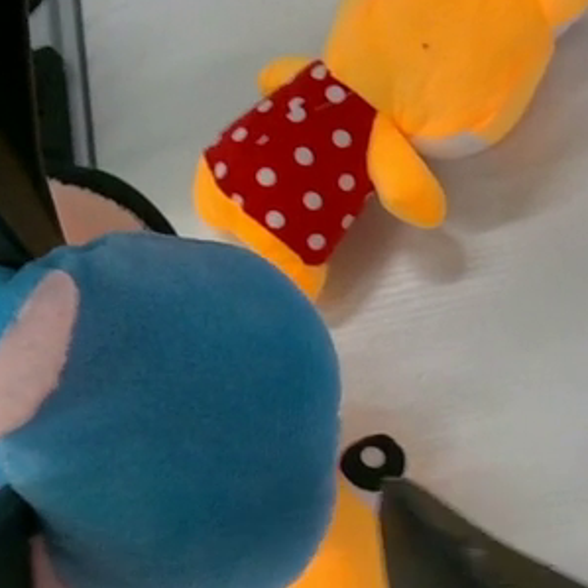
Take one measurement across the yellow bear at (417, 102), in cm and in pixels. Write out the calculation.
Actual size ≈ 8.6 cm
Edge pixels: (329, 35), (479, 150)
Size in pixels = sqrt((479 - 329)^2 + (150 - 35)^2) = 189 px
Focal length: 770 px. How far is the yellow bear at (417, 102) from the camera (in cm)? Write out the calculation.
Distance from the camera = focal length * actual size / size in pixels = 770 * 8.6 / 189 = 35.0 cm
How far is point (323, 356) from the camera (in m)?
0.146
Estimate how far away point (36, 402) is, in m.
0.119
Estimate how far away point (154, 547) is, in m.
0.129
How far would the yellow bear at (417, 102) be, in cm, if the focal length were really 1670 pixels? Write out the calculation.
Distance from the camera = focal length * actual size / size in pixels = 1670 * 8.6 / 189 = 76.0 cm
